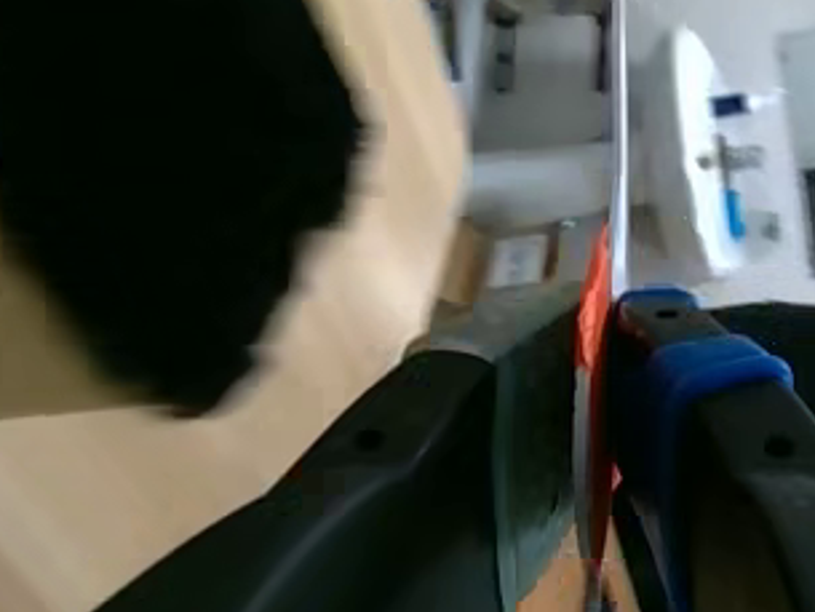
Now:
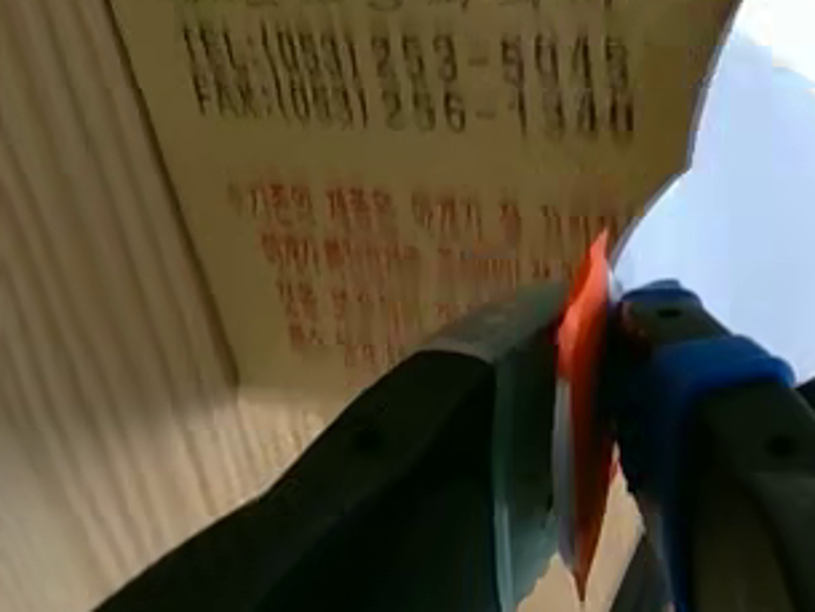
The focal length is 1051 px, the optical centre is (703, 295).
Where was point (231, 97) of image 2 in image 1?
out of view
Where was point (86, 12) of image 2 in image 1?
out of view
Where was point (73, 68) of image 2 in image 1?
out of view
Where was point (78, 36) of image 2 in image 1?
out of view
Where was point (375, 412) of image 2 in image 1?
on the gripper
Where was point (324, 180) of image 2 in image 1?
out of view
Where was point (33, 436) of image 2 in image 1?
out of view
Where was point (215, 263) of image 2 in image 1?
out of view
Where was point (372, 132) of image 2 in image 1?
out of view
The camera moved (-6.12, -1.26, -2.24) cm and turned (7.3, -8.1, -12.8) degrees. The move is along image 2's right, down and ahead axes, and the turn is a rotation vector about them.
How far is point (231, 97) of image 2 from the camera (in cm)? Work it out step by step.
Same point in image 1: out of view, so can't triangulate
Depth ≈ 16.3 cm
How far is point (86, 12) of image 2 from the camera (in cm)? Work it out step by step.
Same point in image 1: out of view, so can't triangulate
Depth ≈ 16.0 cm
